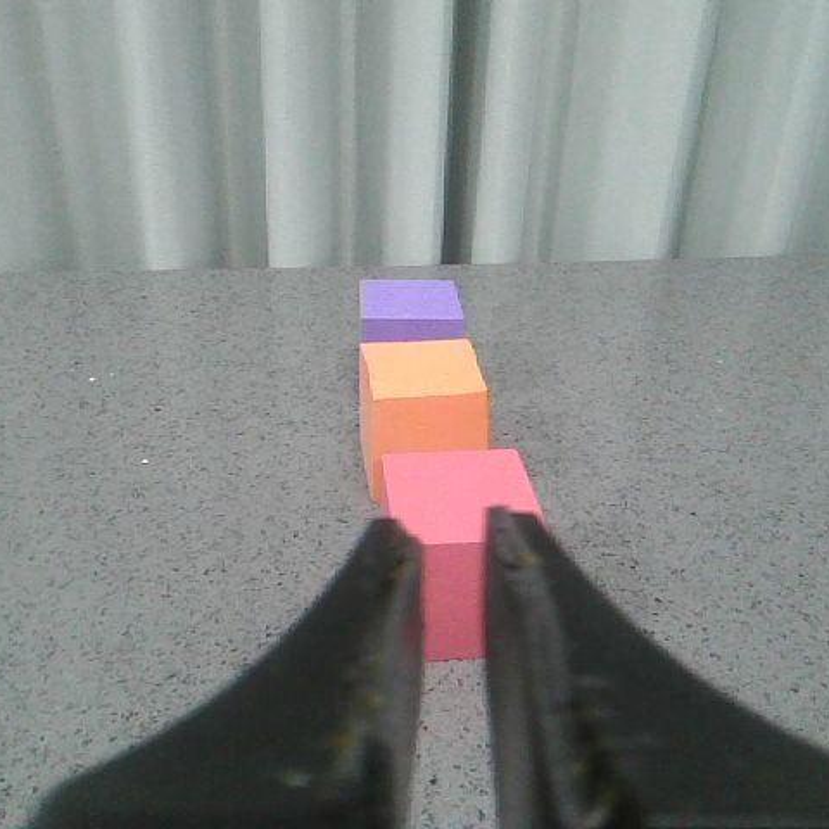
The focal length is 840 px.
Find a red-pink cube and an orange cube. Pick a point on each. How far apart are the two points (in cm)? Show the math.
Red-pink cube: at (439, 493), depth: about 34.0 cm
Orange cube: at (423, 389), depth: about 41.2 cm
Difference across the image: about 4.1 cm
Depth difference = 41.2 - 34.0 = 7.2 cm
Total distance = sqrt(difference across the image^2 + depth difference^2) = sqrt(4.1^2 + 7.2^2) = 8.3 cm
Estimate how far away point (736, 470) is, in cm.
47.3
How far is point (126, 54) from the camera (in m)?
0.615
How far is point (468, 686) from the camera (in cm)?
33.2
